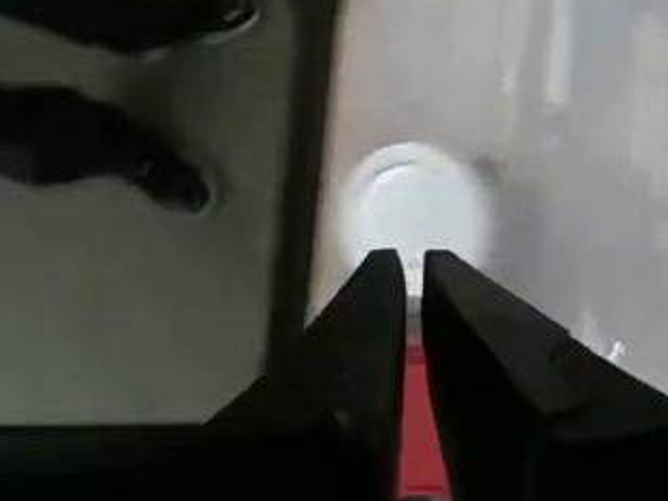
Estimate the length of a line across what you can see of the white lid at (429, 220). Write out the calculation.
True size: about 4.2 cm
Endpoints: (343, 220), (486, 220)
Size in the image = 486 - 343 = 143 px
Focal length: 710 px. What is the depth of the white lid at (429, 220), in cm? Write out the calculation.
Depth = focal length * true size / size in the image = 710 * 4.2 / 143 = 20.9 cm
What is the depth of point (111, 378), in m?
1.31
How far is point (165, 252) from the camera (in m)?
1.29
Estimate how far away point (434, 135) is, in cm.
31.1
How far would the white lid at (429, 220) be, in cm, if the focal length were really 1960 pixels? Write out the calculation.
Depth = focal length * true size / size in the image = 1960 * 4.2 / 143 = 57.6 cm
